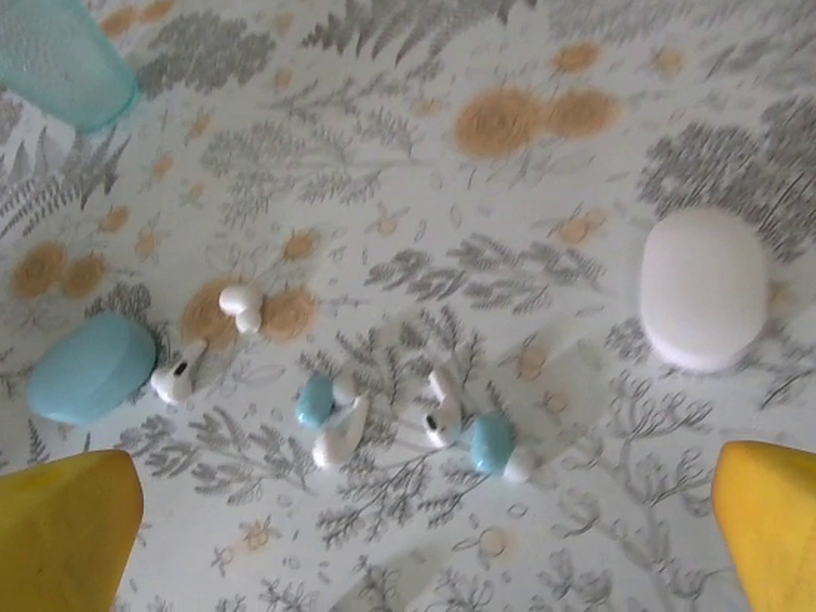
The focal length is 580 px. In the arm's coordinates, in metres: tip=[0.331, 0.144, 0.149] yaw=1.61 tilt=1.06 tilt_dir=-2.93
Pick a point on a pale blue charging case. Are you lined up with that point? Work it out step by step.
Pale blue charging case: at (101, 363)
Spot straight below the gripper: (539, 561)
Offset right in the image ≈ -0.189 m
Offset up in the image ≈ 0.089 m
Image right, in the arm's axes = (cos(yaw), sin(yaw)) = (cos(1.61), sin(1.61)) = (-0.039, 0.999)
Image up, in the arm's axes = (-sin(yaw), cos(yaw)) = (-0.999, -0.039)
Move = offset right × image right + offset up × image up = -0.189 × (-0.039, 0.999) + 0.089 × (-0.999, -0.039) = (-0.082, -0.192) m
Goal = tip + move = (0.331, 0.144) + (-0.082, -0.192) = (0.249, -0.048) m
Distance to move = √((-0.082)² + (-0.192)²) = 0.209 m
Lined up (within 0.02 m)? 0.209 ≥ 0.02, so no
